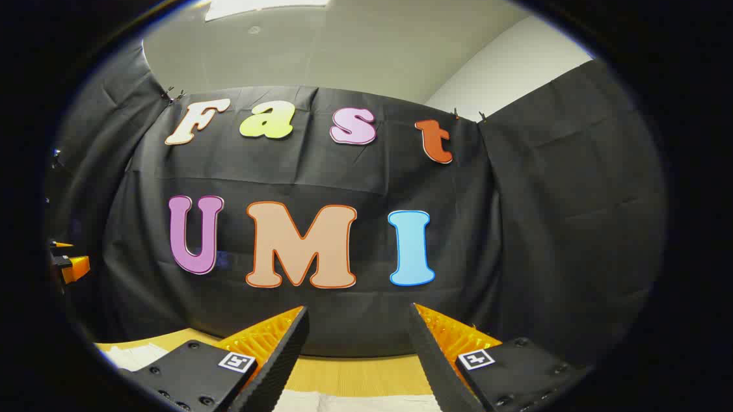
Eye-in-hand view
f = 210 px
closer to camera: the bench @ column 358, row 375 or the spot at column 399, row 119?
the bench @ column 358, row 375
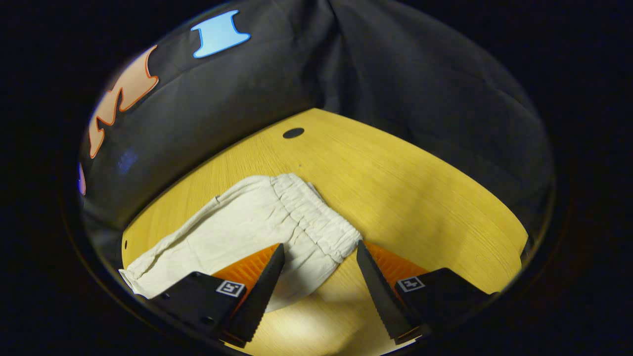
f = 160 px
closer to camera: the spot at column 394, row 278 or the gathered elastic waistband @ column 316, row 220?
the spot at column 394, row 278
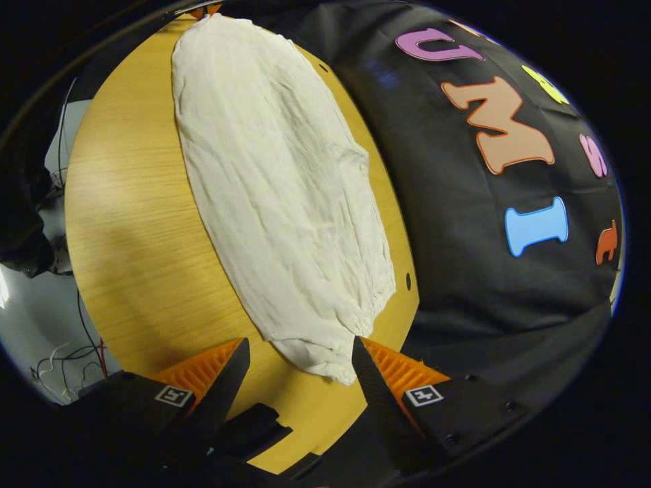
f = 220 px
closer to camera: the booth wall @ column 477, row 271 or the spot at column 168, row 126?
the spot at column 168, row 126
